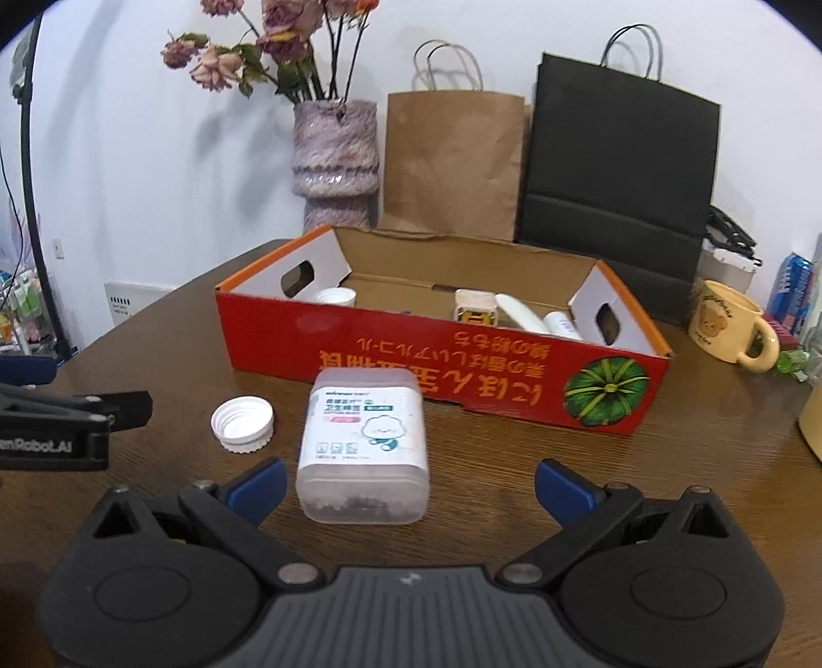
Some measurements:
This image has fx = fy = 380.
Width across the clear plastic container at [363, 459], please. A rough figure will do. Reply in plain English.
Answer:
It's about 0.06 m across.
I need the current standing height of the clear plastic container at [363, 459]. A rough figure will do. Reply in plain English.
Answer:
I'd say 0.05 m.
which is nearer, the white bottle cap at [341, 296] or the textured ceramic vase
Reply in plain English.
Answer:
That's the white bottle cap.
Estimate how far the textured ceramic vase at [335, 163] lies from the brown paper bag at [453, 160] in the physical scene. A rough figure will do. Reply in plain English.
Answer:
About 0.16 m apart.
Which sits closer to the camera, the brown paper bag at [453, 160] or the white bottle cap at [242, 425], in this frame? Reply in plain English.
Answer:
The white bottle cap is the nearer one.
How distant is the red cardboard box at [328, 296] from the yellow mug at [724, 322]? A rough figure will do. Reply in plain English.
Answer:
About 0.47 m, straight-line.
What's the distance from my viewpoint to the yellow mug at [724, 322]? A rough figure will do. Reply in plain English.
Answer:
0.35 m from the camera.
